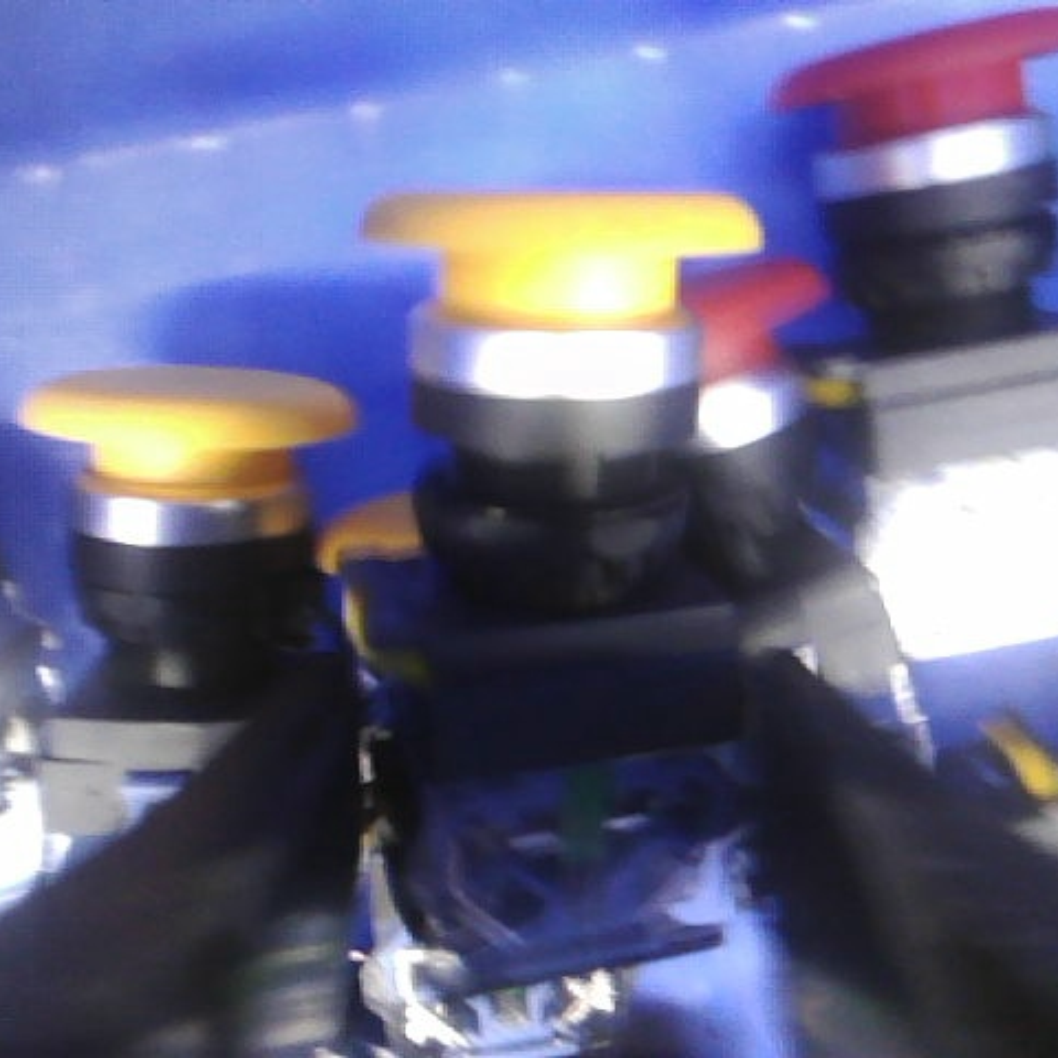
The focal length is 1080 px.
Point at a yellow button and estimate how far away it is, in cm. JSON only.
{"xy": [536, 258], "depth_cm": 9.4}
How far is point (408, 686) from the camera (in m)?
0.102
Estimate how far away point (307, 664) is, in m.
0.112
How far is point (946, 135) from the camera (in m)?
0.129
